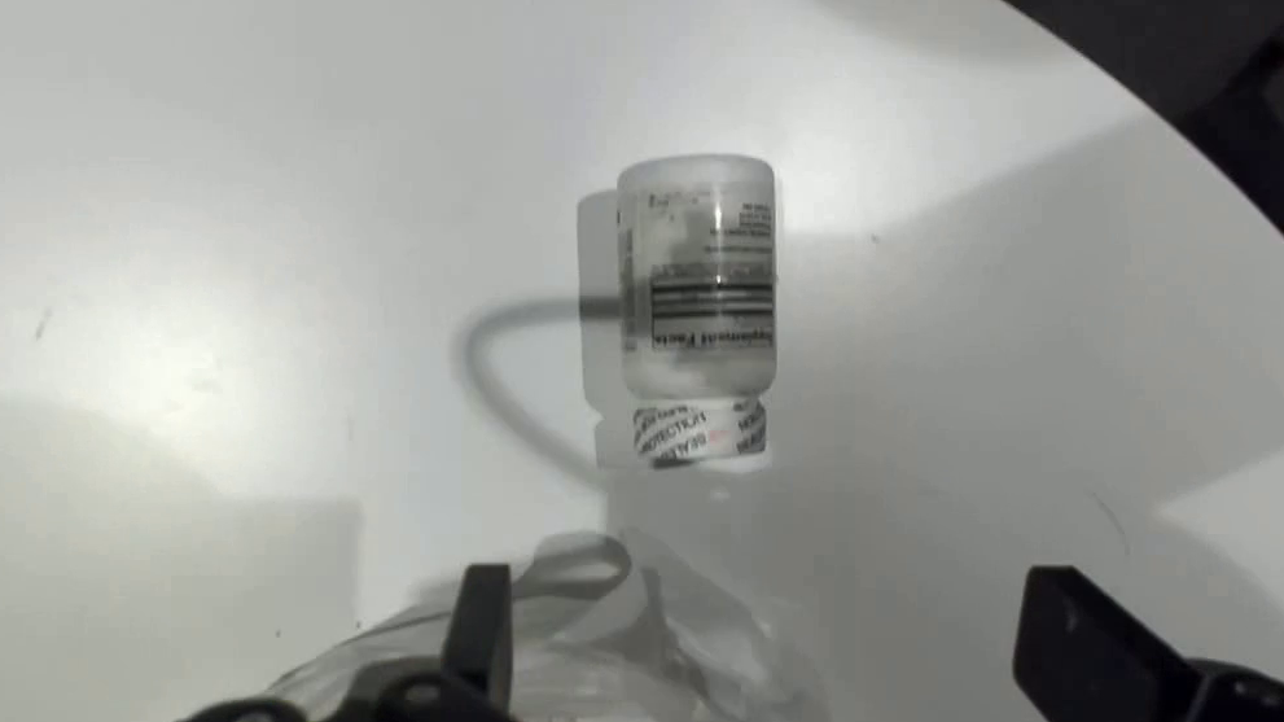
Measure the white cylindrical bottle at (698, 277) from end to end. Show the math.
True size: about 8.6 cm
Edge pixels: (695, 155), (704, 457)
Apparent size = sqrt((704 - 695)^2 + (457 - 155)^2) = 302 px
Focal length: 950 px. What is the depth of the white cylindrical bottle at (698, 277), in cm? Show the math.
Distance = focal length * true size / apparent size = 950 * 8.6 / 302 = 27.1 cm
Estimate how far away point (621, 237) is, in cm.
28.5
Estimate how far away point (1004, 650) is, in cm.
34.4
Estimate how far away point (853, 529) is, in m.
0.330
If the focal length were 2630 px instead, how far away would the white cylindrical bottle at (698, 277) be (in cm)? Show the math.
Distance = focal length * true size / apparent size = 2630 * 8.6 / 302 = 74.9 cm
